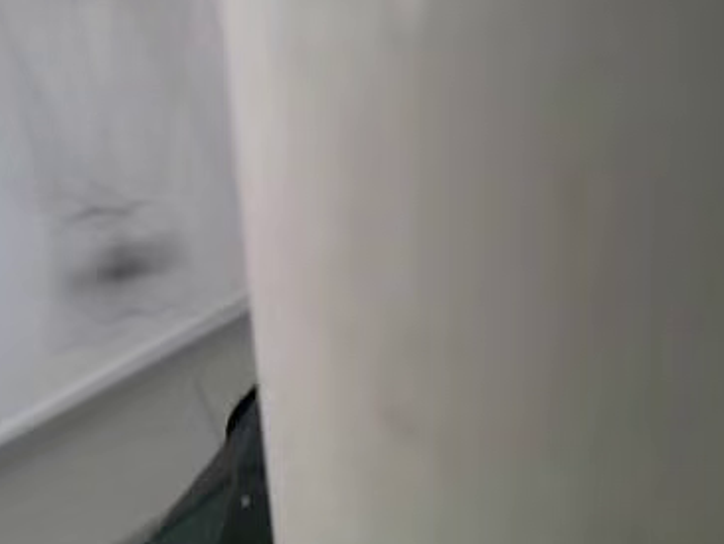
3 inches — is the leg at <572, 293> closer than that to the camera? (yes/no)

yes

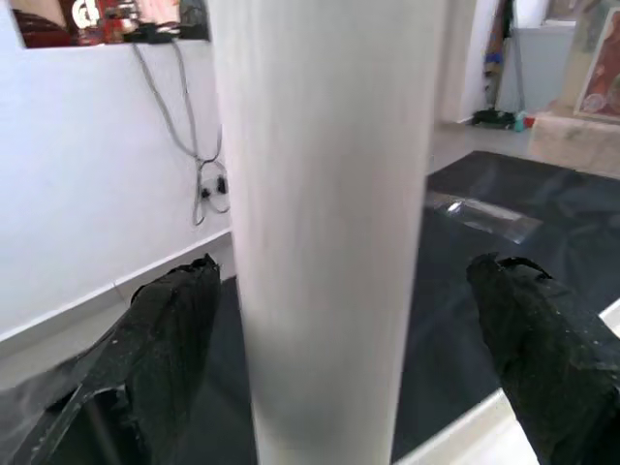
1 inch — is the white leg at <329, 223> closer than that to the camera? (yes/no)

no

